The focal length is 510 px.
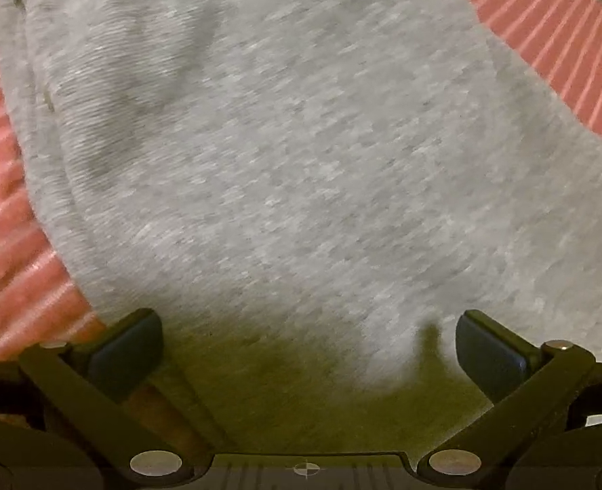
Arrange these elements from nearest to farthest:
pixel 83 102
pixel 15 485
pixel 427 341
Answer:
pixel 15 485
pixel 83 102
pixel 427 341

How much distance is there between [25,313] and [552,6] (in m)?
0.365

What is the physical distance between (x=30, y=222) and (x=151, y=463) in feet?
0.354

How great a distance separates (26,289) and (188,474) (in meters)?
0.101

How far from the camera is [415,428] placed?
0.146 metres

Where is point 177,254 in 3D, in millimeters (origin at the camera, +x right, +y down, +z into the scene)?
(-34, 3, 136)

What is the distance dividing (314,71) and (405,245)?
0.204ft

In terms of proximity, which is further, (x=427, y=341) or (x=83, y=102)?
(x=427, y=341)

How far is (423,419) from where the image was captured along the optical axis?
147mm

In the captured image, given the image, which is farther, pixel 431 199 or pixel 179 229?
pixel 431 199

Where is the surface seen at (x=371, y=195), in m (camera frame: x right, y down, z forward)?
(0.022, -0.015, 0.154)

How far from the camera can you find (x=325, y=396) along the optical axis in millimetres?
141

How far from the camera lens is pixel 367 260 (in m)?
0.151

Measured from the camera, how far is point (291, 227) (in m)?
0.145

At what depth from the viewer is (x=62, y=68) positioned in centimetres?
12.9

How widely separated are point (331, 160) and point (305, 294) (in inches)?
1.61

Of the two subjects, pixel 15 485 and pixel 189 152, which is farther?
pixel 189 152

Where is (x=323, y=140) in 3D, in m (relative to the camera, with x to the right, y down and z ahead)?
(0.007, -0.032, 0.152)

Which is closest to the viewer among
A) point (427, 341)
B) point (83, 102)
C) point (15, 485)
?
point (15, 485)

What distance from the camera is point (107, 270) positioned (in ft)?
0.440

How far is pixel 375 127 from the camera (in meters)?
0.159

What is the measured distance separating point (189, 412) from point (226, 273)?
1.58 inches

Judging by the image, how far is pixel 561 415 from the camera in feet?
0.246
